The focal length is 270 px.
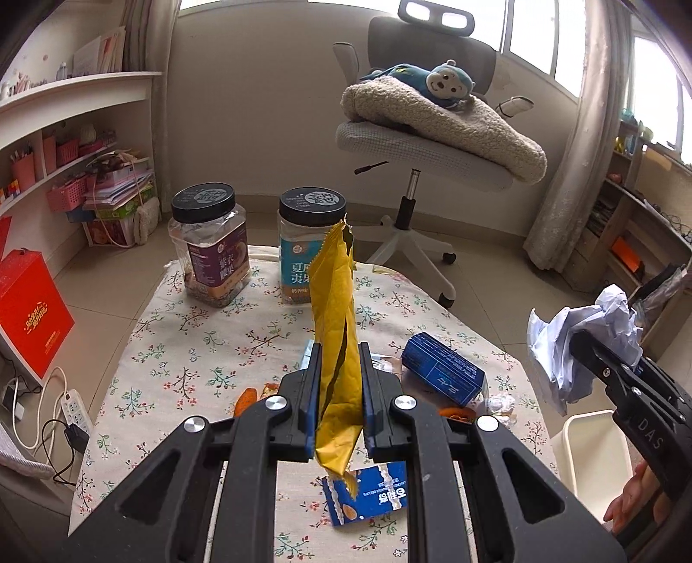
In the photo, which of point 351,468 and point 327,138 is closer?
point 351,468

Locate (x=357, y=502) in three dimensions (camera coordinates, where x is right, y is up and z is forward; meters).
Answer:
(0.016, -0.204, 0.192)

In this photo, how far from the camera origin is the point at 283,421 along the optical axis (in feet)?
0.24

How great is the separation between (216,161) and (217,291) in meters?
1.00

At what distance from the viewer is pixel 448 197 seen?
4.074ft

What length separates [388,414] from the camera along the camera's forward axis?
7.4 centimetres

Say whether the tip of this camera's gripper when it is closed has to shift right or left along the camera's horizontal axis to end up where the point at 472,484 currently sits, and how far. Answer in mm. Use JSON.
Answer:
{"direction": "right", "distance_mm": 36}

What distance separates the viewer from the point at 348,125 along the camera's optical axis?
0.56 m

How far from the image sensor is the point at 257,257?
482mm

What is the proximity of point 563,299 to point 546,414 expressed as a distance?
828 mm

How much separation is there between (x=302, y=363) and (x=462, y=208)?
129.5 cm

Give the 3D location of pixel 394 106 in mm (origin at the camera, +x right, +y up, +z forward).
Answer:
(123, 411, 500)

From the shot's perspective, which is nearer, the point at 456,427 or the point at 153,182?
the point at 456,427

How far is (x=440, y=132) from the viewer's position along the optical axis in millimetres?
506

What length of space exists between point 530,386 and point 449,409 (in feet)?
0.62

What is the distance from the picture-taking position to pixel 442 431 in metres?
0.06

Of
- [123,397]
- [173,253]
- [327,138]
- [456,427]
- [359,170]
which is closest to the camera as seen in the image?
[456,427]

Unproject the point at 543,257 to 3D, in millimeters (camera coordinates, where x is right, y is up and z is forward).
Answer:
(1102, 160, 1140)

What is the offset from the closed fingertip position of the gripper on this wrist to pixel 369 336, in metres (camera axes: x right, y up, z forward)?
(0.042, -0.037, 0.252)

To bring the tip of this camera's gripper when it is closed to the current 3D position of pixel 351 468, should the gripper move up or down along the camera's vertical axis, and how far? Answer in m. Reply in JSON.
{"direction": "down", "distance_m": 0.157}

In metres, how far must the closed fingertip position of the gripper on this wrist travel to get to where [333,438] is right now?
0.05

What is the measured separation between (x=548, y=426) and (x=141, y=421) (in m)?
0.94

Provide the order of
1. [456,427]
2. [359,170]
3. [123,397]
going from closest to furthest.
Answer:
[456,427]
[123,397]
[359,170]

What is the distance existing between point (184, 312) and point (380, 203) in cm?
110.2

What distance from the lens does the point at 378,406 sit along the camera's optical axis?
76mm

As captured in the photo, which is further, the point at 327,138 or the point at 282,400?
the point at 327,138

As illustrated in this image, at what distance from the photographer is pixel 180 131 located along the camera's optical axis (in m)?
0.92
